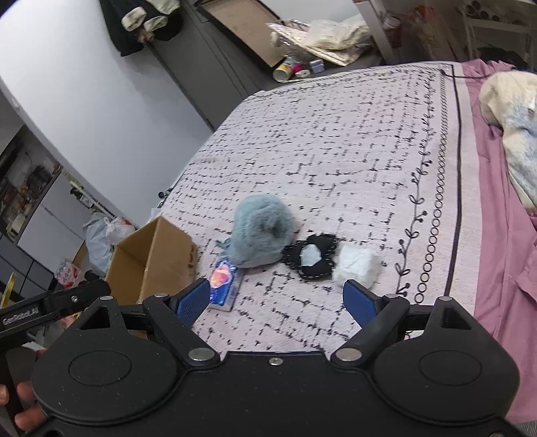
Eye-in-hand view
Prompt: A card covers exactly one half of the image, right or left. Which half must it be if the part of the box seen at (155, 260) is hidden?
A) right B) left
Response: B

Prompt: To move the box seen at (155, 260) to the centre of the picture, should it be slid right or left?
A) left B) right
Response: B

